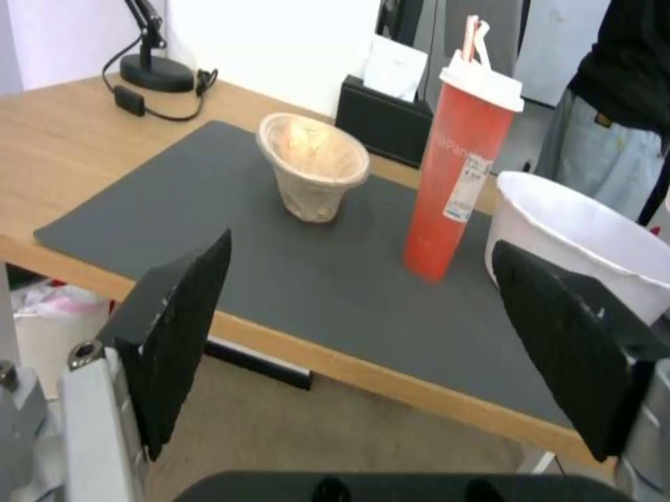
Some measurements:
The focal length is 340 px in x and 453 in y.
(1) Does the red lidded cup at (457, 168) lie beyond 20 cm of the camera? Write 1 for yes and 0 for no.
Solution: 1
(2) Which is farther away in this picture, the spot at pixel (440, 330) or the beige paper bowl at (315, 162)?
Solution: The beige paper bowl at (315, 162).
(3) Tell me the distance from the camera to the spot at pixel (410, 332).
Solution: 34.3 cm.
(4) Is the spot at pixel (545, 197) set back farther from the camera than the spot at pixel (133, 252)? Write 1 for yes and 0 for no.
Solution: 1
